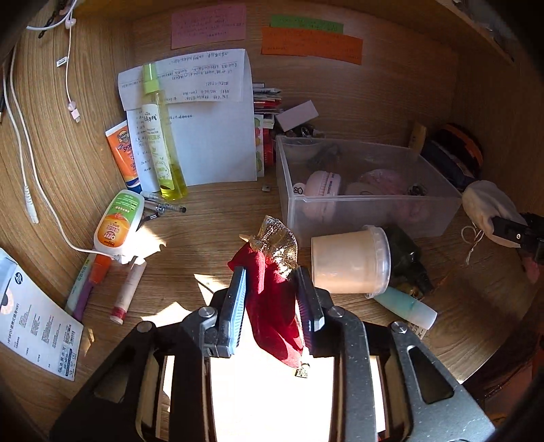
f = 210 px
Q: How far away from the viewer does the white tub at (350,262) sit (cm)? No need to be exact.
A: Depth: 16 centimeters.
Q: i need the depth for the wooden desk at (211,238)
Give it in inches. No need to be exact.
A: 10 inches.
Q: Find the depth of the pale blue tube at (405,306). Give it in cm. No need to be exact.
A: Around 16 centimeters.
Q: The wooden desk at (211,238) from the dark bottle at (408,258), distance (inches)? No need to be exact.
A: The distance is about 9 inches.
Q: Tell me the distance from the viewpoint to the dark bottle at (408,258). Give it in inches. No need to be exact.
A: Estimated at 7 inches.
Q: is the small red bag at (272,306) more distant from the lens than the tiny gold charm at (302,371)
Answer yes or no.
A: No
